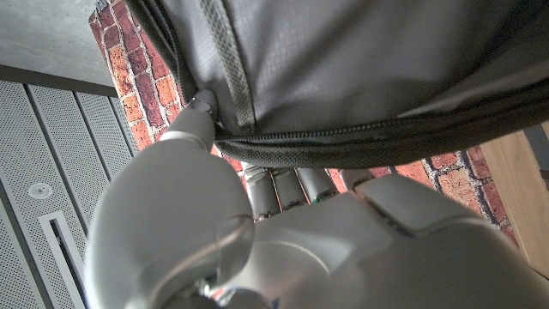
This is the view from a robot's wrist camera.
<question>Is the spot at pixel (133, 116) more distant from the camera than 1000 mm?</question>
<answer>no</answer>
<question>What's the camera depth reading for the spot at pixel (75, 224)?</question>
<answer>Relative to the camera, the spot at pixel (75, 224) sits at a depth of 965 mm.</answer>
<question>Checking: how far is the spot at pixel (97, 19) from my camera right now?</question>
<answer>From where the picture was taken, the spot at pixel (97, 19) is about 713 mm away.</answer>
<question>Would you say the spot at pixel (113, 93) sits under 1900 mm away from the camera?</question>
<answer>yes</answer>
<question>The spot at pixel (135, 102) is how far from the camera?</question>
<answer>The depth of the spot at pixel (135, 102) is 646 mm.</answer>
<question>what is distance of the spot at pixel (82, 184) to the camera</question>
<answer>Measured from the camera, the spot at pixel (82, 184) is 1043 mm away.</answer>
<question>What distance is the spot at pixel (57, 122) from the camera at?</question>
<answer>The camera's distance to the spot at pixel (57, 122) comes out to 1039 mm.</answer>
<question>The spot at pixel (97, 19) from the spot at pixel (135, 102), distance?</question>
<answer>The distance separating the spot at pixel (97, 19) and the spot at pixel (135, 102) is roughly 363 mm.</answer>
